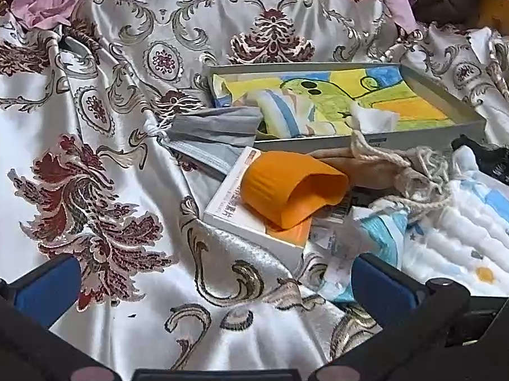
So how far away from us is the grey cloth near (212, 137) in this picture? About 42.0 cm
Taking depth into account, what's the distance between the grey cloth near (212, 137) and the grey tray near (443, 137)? About 29.4 cm
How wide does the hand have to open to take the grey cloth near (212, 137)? About 7.3 cm
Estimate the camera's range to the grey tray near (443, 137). About 47.4 cm
